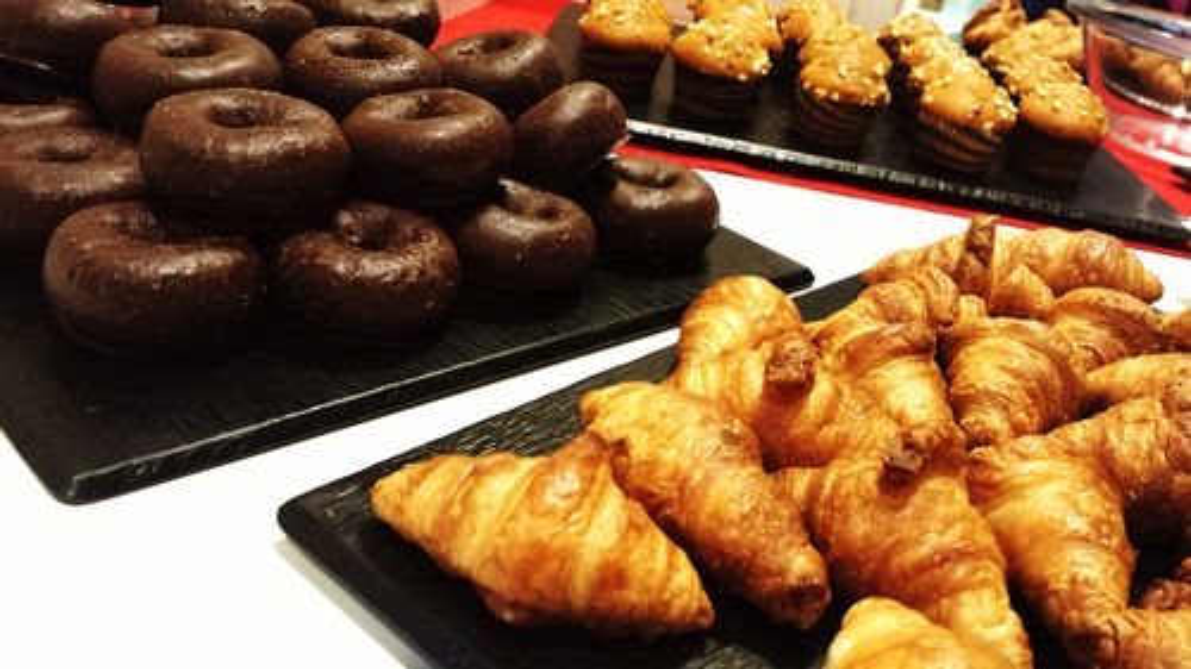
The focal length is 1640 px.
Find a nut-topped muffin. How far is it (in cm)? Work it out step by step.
Position in the image: (1058, 129)
Opposite edges: (1027, 170), (1087, 89)
Size in the image = √((1087 - 1027)² + (170 - 89)²) = 101 px
Real size ≈ 6.4 cm
Depth = focal length × real size / size in the image = 1640 × 6.4 / 101 = 103.9 cm
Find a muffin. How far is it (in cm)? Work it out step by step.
Position in the image: (718, 67)
Opposite edges: (701, 117), (737, 15)
Size in the image = √((737 - 701)² + (117 - 15)²) = 108 px
Real size ≈ 6.8 cm
Depth = focal length × real size / size in the image = 1640 × 6.8 / 108 = 103.3 cm
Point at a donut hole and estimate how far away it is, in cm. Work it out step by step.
Position in the image: (241, 115)
Opposite edges: (208, 115), (279, 117)
Size in the image = √((279 - 208)² + (117 - 115)²) = 71 px
Real size ≈ 2.9 cm
Depth = focal length × real size / size in the image = 1640 × 2.9 / 71 = 67.0 cm
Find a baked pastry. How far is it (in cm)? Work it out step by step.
Position in the image: (546, 541)
Opposite edges: (384, 477), (711, 605)
Size in the image = √((711 - 384)² + (605 - 477)²) = 351 px
Real size ≈ 11.3 cm
Depth = focal length × real size / size in the image = 1640 × 11.3 / 351 = 52.8 cm
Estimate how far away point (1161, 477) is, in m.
0.614
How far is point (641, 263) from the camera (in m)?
0.776
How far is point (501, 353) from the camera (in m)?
0.684
